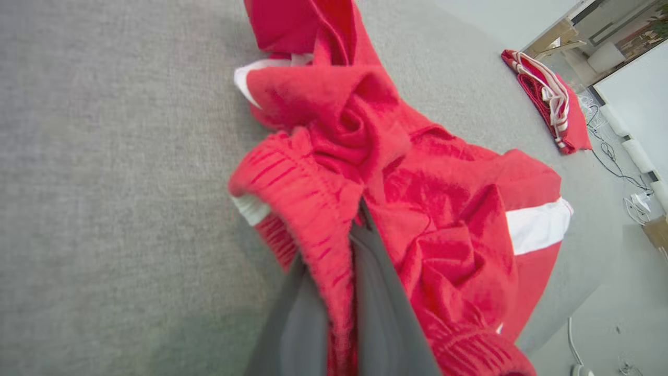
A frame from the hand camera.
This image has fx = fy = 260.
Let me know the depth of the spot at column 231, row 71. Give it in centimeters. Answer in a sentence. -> The spot at column 231, row 71 appears at a camera distance of 14.2 cm.
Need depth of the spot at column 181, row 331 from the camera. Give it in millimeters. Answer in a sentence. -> Relative to the camera, the spot at column 181, row 331 sits at a depth of 93 mm.
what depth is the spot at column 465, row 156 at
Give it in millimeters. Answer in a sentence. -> The camera sees the spot at column 465, row 156 at a depth of 179 mm.
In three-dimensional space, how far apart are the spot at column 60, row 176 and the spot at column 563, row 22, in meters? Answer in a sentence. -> From the spot at column 60, row 176 to the spot at column 563, row 22 it is 1.348 m.
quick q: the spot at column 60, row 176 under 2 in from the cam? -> no
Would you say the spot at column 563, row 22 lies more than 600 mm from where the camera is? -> yes
